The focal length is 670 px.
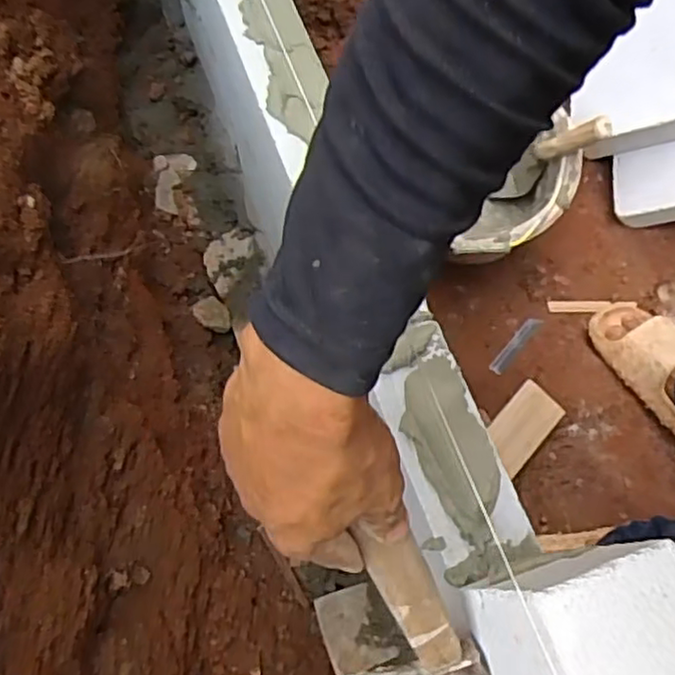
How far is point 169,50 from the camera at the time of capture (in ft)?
3.919

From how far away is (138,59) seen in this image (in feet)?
3.893

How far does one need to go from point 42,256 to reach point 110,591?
304 millimetres

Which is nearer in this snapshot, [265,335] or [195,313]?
[265,335]

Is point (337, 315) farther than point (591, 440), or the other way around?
point (591, 440)

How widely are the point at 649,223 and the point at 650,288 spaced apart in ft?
0.371

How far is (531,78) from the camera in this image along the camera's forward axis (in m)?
0.218

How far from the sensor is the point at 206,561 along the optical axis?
2.556 ft

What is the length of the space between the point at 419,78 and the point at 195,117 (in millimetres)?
1024

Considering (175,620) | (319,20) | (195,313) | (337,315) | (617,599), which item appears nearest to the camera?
(337,315)

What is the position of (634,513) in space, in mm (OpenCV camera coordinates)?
(454, 269, 1020)

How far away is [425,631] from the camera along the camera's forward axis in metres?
0.429

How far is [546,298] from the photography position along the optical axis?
1.145m

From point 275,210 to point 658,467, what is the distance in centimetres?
72.1

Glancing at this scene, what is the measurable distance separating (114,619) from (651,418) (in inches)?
34.01

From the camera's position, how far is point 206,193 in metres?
1.127

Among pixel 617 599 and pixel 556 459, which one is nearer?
pixel 617 599

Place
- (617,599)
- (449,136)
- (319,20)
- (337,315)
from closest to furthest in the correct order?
(449,136) → (337,315) → (617,599) → (319,20)

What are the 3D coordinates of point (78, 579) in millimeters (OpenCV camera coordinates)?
(-210, 197, 542)

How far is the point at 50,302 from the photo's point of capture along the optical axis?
54.1 centimetres

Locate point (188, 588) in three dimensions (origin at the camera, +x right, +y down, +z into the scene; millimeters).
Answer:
(-164, 276, 735)

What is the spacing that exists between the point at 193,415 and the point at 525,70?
0.712 m

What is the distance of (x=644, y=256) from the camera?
1162mm
